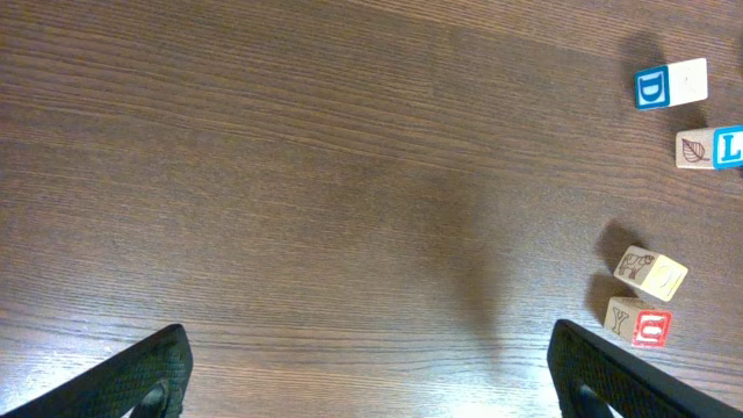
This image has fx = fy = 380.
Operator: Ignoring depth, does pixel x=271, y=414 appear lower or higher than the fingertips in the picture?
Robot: lower
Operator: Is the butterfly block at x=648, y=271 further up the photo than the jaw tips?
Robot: yes
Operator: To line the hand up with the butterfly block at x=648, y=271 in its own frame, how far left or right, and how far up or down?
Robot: right 0.217 meters, down 0.100 meters
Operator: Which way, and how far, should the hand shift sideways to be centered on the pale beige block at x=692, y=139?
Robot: right 0.254 meters
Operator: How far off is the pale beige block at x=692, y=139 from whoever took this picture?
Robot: 0.296 meters
